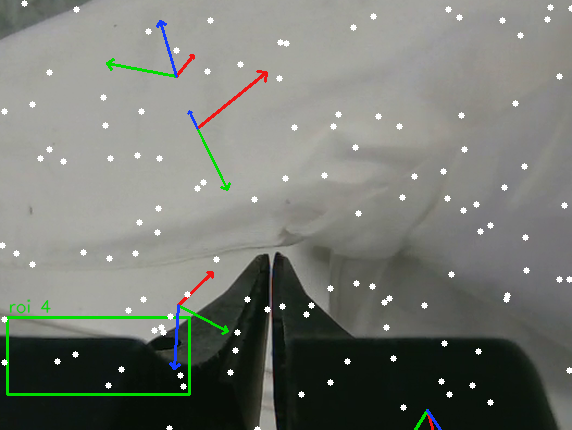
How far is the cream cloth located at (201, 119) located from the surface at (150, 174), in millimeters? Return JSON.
{"result_mm": 38}

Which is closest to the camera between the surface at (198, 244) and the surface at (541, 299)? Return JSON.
{"result": "surface at (541, 299)"}

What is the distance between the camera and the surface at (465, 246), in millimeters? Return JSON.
{"result_mm": 114}

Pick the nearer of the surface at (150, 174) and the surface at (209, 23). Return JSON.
{"result": "surface at (209, 23)"}

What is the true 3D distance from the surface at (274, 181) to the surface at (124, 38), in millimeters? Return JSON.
{"result_mm": 88}

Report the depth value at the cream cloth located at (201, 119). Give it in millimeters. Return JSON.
{"result_mm": 166}

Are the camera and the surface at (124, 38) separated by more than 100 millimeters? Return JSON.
{"result": true}

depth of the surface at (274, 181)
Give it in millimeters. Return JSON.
{"result_mm": 160}

